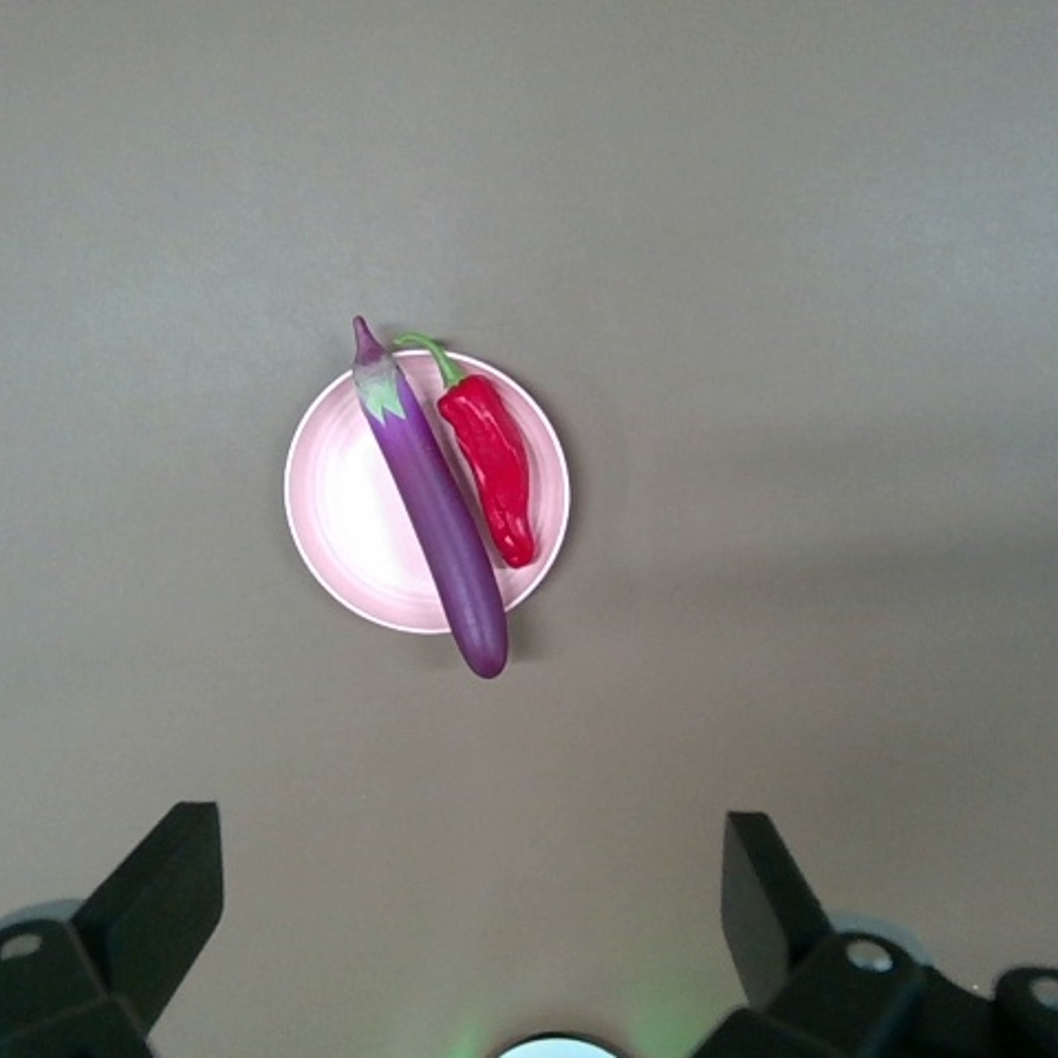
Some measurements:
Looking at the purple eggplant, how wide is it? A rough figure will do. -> 0.04 m.
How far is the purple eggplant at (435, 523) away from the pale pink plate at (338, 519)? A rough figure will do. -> 0.09 m.
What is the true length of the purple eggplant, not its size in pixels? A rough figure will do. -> 0.25 m.
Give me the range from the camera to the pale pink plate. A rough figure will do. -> 0.61 m.
